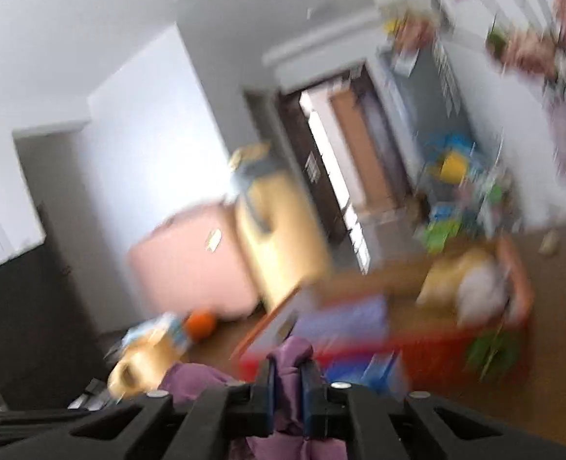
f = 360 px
Operator: Camera distance of the blown-out doorway seen at (334, 161)? (Unit: metres)
Robot: 5.05 m
Operator: Please estimate how far the point at (78, 71) lies from the blown-out doorway seen at (334, 161). (Unit: metres)
Robot: 3.51 m
Operator: Where along the depth axis is the point at (398, 376), counting from the camera? (Unit: metres)
Robot: 0.30 m
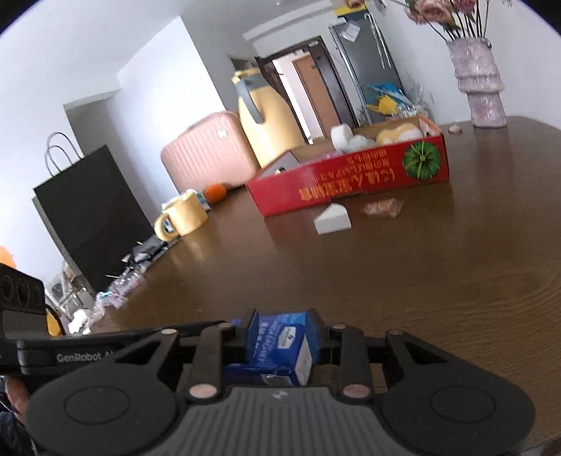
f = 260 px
Operator: Camera distance of the doorway seen at (308, 88)? (Unit: metres)
Robot: 4.26 m
Operator: Please estimate how far the dark wooden bench seen at (420, 281) lies from the yellow jug seen at (266, 119). (Unit: metres)
Robot: 0.55 m
Operator: Where along the depth axis is the point at (75, 319), counting from the camera? (Unit: metres)
Robot: 0.42 m
